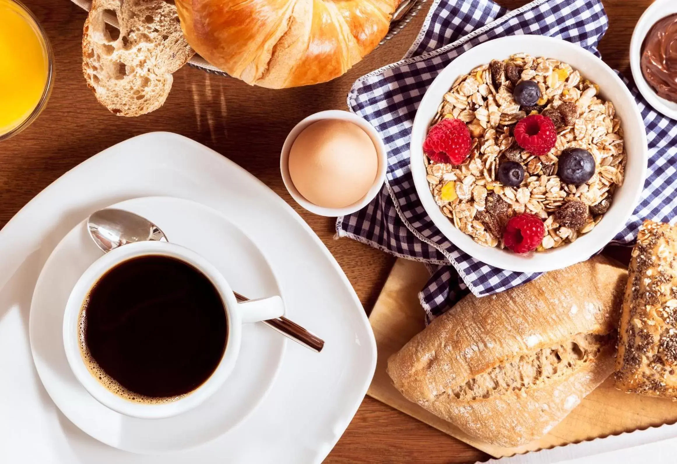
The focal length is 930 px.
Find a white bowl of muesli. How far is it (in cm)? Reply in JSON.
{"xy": [529, 153], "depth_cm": 52.6}
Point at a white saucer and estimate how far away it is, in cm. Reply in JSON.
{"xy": [249, 361], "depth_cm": 52.2}
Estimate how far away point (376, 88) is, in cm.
55.0
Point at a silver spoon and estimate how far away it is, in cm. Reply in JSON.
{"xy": [143, 230], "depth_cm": 51.1}
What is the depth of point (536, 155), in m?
0.526
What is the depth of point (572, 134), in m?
0.527
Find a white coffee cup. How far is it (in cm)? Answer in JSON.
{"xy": [231, 316], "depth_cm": 47.9}
